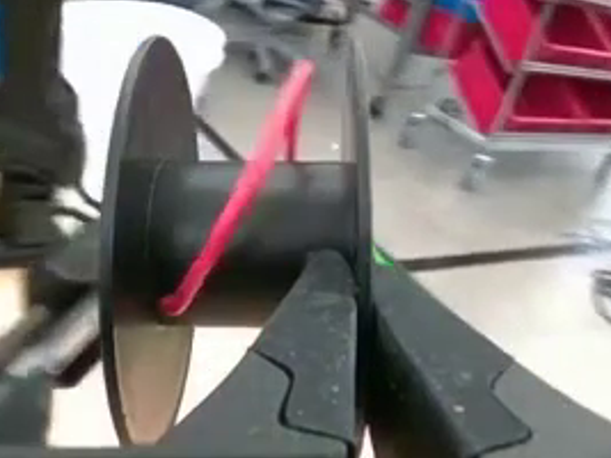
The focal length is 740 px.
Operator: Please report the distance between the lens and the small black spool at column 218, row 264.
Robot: Around 0.122 metres.
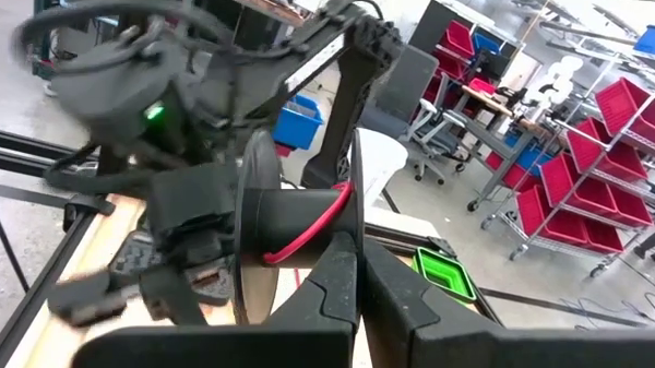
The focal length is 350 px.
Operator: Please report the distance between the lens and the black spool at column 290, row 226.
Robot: Around 0.121 metres.
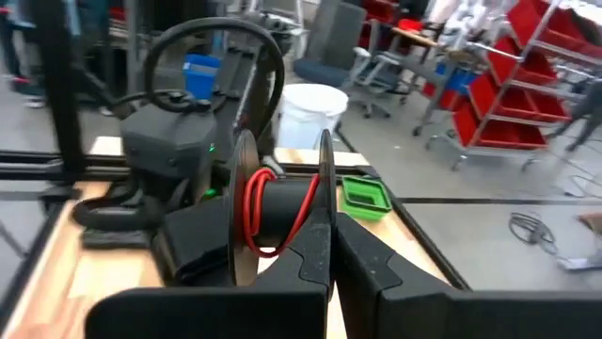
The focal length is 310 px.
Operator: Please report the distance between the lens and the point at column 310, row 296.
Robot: Around 0.035 metres.
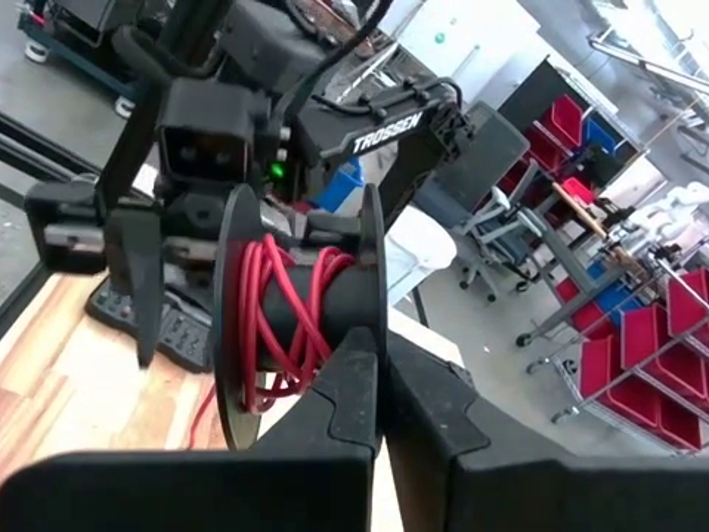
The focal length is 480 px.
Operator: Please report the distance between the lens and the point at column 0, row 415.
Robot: Around 0.400 metres.
